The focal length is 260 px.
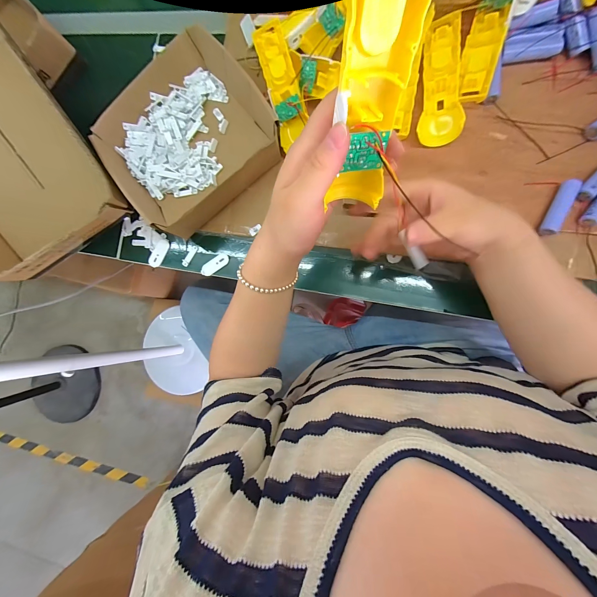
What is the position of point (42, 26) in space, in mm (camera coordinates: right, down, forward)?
(-394, -419, 406)

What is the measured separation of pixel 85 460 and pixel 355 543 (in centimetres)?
164.3

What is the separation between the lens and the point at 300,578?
0.498 ft

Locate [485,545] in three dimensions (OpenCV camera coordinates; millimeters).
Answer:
(108, 142, 152)

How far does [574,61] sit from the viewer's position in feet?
1.09

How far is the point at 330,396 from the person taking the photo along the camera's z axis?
0.860ft

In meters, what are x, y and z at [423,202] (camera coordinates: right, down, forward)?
(0.120, -0.093, 0.254)

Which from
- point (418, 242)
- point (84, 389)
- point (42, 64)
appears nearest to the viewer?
point (418, 242)

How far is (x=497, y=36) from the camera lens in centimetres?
31.9

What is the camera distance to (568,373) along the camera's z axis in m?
0.27

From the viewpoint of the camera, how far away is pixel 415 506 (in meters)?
0.17

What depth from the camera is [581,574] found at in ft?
0.42

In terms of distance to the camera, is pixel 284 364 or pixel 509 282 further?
pixel 284 364

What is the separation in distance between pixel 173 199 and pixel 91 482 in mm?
1604

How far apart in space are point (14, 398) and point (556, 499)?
1547 mm

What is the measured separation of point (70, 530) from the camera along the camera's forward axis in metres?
1.31

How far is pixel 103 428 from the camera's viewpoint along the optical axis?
128.8 cm

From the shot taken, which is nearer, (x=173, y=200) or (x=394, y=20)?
(x=394, y=20)

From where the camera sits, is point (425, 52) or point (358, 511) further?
point (425, 52)

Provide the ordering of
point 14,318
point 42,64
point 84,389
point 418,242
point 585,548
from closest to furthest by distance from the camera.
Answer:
point 585,548, point 418,242, point 42,64, point 14,318, point 84,389

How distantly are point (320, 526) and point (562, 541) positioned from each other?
130 mm

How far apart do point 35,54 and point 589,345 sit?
0.83 meters

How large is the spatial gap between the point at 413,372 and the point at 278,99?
0.40 m
